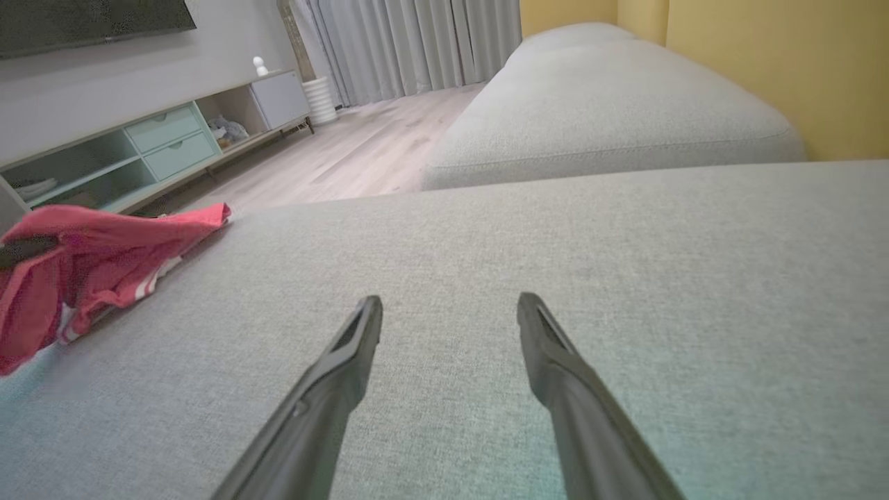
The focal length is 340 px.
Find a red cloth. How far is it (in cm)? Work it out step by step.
Location: (94, 275)
Opposite edges: (69, 206), (122, 307)
Span in the image = sqrt((122 - 69)^2 + (307 - 206)^2) = 114 px
Physical span: about 9.1 cm
Depth = focal length * physical span / span in the image = 340 * 9.1 / 114 = 27.1 cm
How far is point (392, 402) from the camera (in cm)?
15.4
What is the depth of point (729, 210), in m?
0.22
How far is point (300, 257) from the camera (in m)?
0.28
